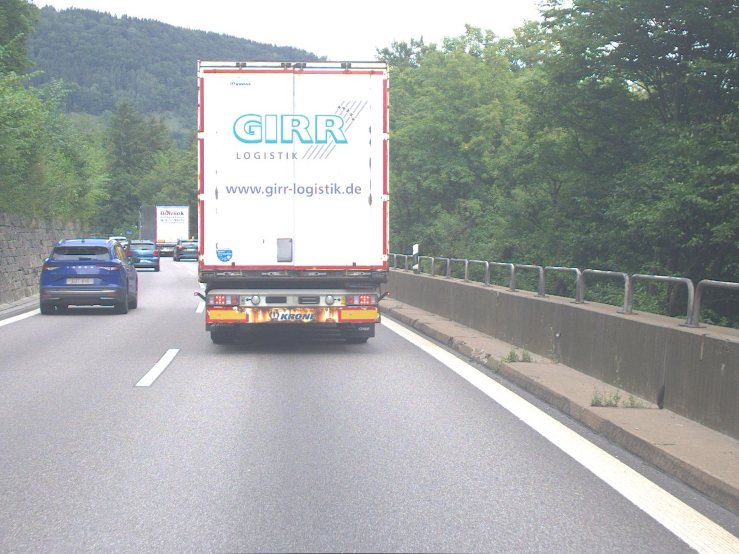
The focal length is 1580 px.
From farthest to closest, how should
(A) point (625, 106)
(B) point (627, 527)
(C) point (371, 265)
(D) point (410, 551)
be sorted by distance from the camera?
(A) point (625, 106)
(C) point (371, 265)
(B) point (627, 527)
(D) point (410, 551)

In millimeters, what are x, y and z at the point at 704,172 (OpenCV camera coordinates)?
(6612, -2047, 31385)

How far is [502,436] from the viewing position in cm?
1269

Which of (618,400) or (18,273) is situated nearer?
(618,400)

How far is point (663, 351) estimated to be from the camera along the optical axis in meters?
14.2

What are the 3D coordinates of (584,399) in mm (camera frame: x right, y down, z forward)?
(1967, 1116, 14567)

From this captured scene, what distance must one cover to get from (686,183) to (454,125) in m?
33.9

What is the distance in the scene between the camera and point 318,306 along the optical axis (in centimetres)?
2086

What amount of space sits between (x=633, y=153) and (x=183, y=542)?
102 ft

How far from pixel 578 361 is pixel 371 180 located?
4000 millimetres

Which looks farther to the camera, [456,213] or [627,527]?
[456,213]

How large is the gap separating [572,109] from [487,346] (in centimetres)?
1969

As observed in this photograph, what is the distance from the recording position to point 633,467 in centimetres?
1107

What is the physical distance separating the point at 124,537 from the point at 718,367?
5689 mm

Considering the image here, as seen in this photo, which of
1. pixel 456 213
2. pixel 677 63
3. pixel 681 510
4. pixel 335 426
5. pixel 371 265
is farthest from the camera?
pixel 456 213

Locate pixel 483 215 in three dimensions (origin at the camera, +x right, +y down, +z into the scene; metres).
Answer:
(4.71, -2.50, 65.32)

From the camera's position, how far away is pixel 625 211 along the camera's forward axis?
39.3 metres

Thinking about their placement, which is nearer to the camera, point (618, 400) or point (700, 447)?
point (700, 447)

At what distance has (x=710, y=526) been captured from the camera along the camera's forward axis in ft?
28.7

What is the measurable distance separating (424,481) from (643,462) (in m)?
1.81

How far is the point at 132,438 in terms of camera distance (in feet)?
40.6

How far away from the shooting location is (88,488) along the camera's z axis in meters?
9.89

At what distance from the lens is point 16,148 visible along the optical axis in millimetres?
37582
